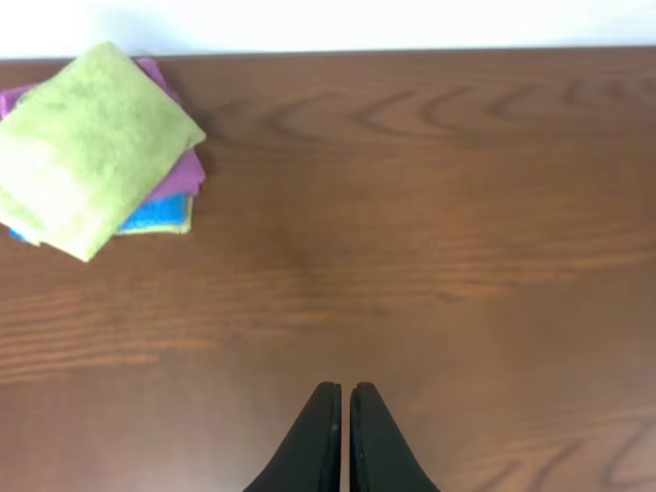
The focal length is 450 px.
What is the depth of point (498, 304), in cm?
52.2
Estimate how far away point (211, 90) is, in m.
0.53
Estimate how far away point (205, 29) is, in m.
0.55
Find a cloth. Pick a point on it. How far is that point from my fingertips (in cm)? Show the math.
Where the fingertips would meet: pixel (339, 404), depth ≈ 9.5 cm
Cloth: pixel (89, 142), depth ≈ 36.6 cm
Forward = object depth - fingertip depth = 36.6 - 9.5 = 27.1 cm
Right of the fingertips ≈ -21.0 cm
Down from the fingertips ≈ -12.0 cm
Straight-line distance = √(forward² + right² + down²) = √(27.1² + (-21.0)² + (-12.0)²) = 36.3 cm
